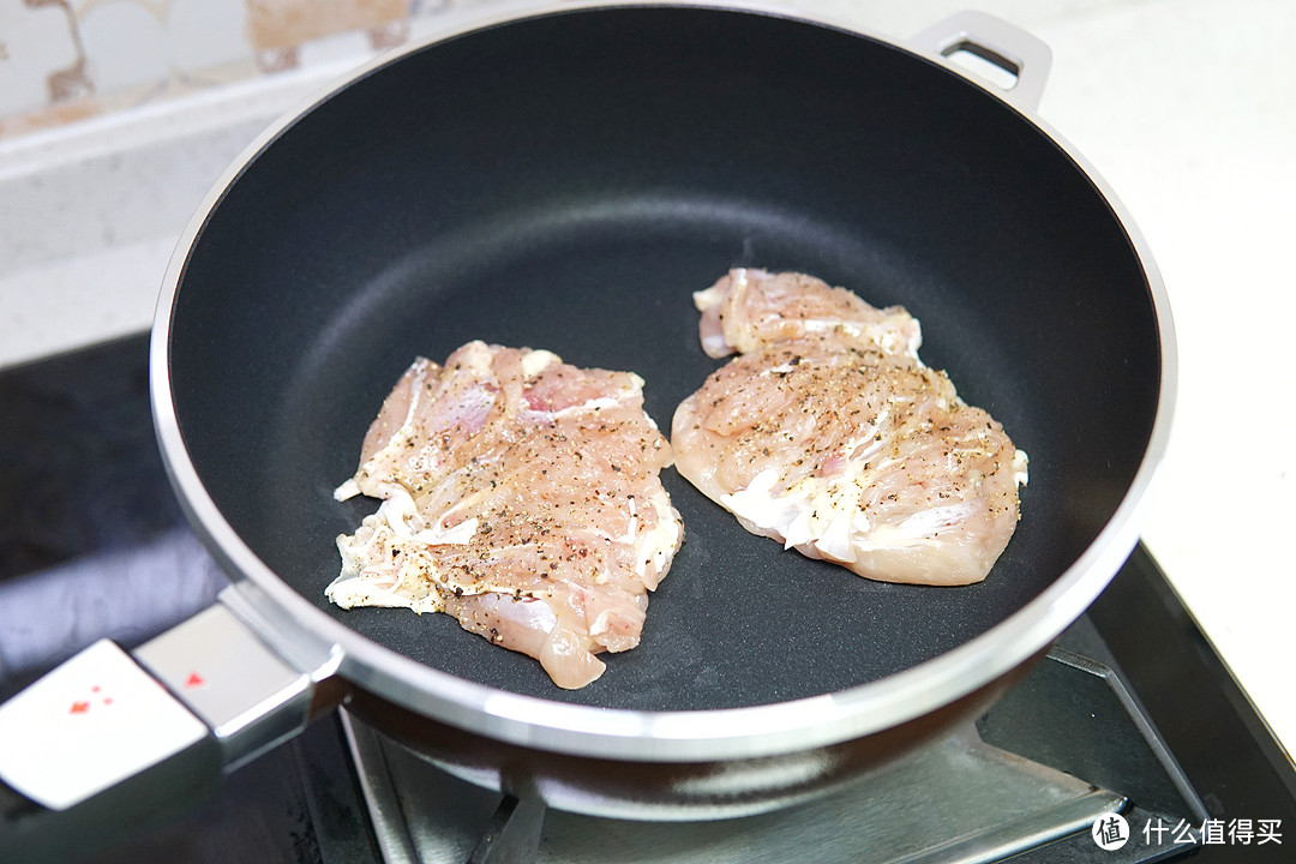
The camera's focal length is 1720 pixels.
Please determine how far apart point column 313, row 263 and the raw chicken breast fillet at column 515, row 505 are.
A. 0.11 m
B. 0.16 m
A. 0.11 m
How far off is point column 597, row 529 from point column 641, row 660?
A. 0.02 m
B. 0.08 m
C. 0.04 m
C. 0.04 m
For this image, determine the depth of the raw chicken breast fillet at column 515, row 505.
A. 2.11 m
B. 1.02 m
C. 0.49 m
C. 0.49 m
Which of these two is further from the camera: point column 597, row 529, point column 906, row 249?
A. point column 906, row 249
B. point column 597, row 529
A. point column 906, row 249
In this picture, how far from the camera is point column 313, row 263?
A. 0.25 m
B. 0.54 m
B. 0.54 m
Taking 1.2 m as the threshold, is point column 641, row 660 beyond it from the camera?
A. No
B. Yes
A. No
